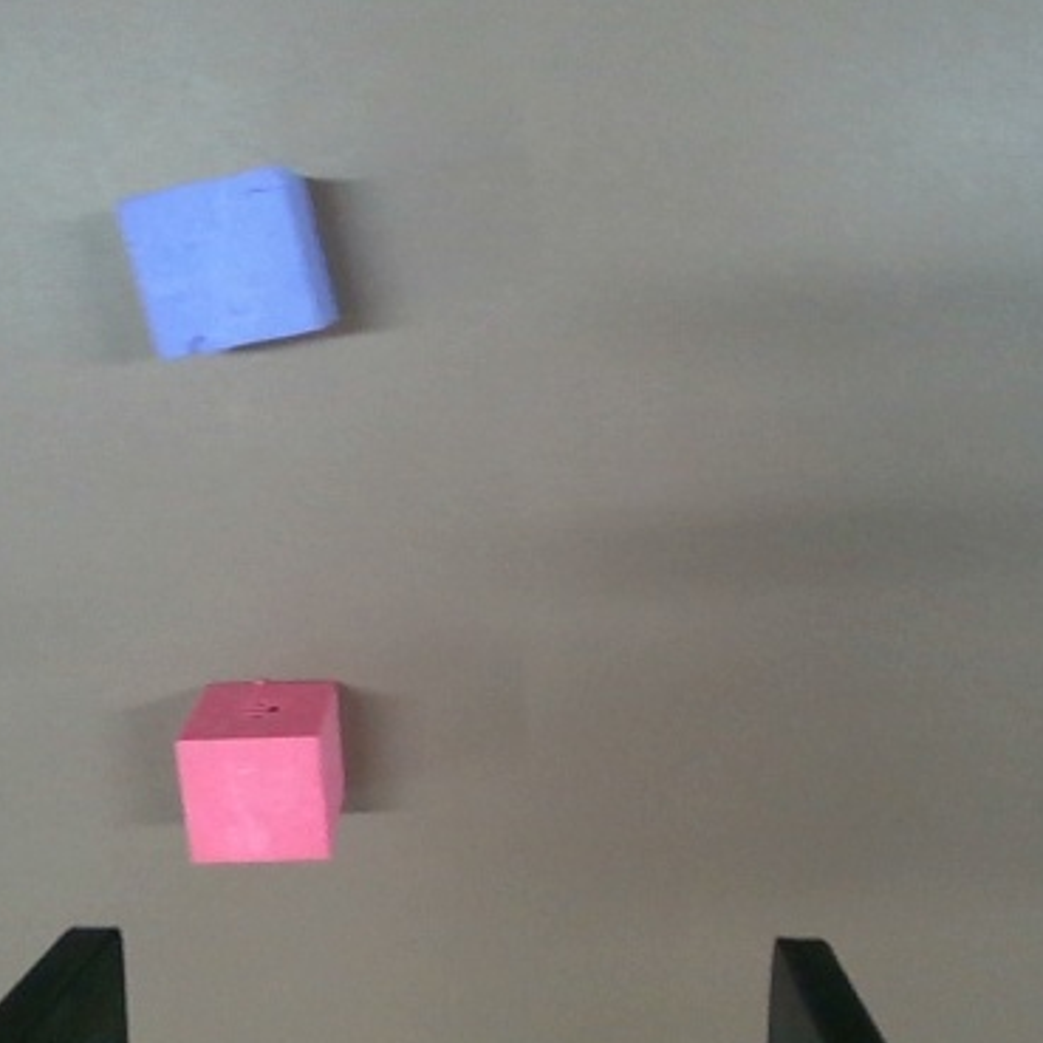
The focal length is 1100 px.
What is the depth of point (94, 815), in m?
0.532
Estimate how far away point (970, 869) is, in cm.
56.0
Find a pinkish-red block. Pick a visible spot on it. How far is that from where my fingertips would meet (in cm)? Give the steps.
Where the fingertips would meet: at (449, 1000), depth: about 16.4 cm
Pinkish-red block: at (261, 775), depth: about 46.3 cm
Forward = object depth - fingertip depth = 46.3 - 16.4 = 29.9 cm
Right of the fingertips: about -9.8 cm
Down from the fingertips: about 1.8 cm
Distance = sqrt(forward^2 + right^2 + down^2) = sqrt(29.9^2 + (-9.8)^2 + 1.8^2) = 31.5 cm
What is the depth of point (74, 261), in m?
0.453
